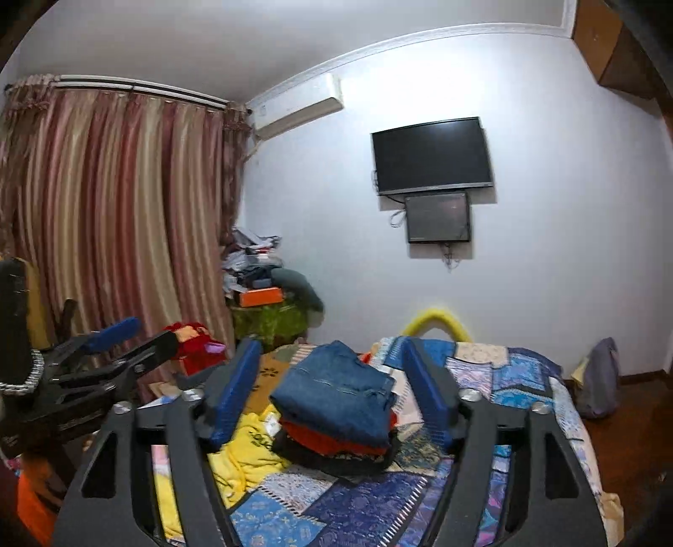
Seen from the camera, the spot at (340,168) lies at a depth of 1.69 m.
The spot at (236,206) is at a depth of 2.05 m.
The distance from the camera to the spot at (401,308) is 1.63 m.
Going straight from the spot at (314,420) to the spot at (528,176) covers 1.56 m.
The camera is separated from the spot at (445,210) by 1.31 m.
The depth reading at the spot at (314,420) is 0.42 m.
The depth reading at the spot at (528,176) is 1.06 m.
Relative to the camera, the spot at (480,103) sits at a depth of 1.10 m.
